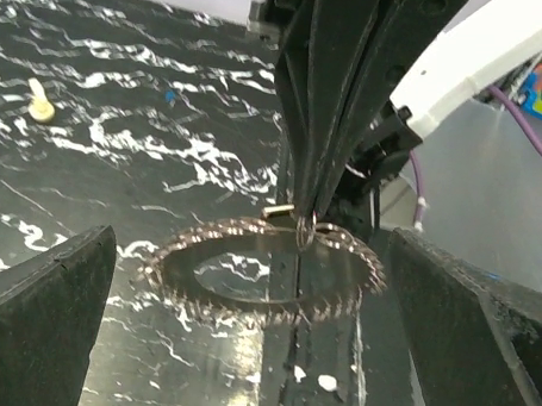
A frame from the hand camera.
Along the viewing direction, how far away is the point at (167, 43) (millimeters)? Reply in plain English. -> The z-distance from the camera to the point at (167, 43) is 609 mm.
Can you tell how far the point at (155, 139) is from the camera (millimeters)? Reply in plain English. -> The estimated depth of the point at (155, 139) from the camera is 525 mm.
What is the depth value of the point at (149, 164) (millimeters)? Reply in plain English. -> Along the camera's viewing axis, the point at (149, 164) is 505 mm out.
